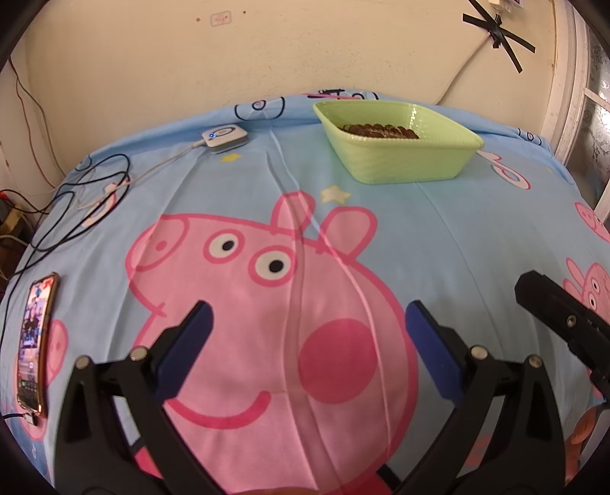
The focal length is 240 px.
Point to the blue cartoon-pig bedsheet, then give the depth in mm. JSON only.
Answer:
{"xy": [439, 236], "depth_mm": 169}

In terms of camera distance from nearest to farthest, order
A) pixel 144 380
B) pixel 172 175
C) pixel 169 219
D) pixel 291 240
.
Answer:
pixel 144 380, pixel 291 240, pixel 169 219, pixel 172 175

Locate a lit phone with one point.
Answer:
(34, 343)

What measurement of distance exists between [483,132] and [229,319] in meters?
0.512

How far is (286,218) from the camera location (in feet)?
0.623

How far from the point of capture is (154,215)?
0.676 ft

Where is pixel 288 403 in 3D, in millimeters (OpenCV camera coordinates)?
(-10, 82, 98)

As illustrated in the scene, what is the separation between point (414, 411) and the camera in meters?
0.089

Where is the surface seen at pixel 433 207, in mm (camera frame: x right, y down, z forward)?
(115, -31, 193)

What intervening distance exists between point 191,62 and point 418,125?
37.9 cm

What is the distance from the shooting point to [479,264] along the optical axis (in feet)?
0.479

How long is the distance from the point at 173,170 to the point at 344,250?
0.832 ft

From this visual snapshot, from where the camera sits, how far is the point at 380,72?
1.013 feet

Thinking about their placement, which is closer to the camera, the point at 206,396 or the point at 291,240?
the point at 206,396

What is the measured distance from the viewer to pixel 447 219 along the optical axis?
18.1 centimetres

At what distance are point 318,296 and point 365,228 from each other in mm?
68

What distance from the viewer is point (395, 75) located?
310 mm

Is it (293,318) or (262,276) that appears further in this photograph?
(262,276)

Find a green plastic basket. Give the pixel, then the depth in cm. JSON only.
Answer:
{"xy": [400, 163], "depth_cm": 19.5}

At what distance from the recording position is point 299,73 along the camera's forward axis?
12.30 inches
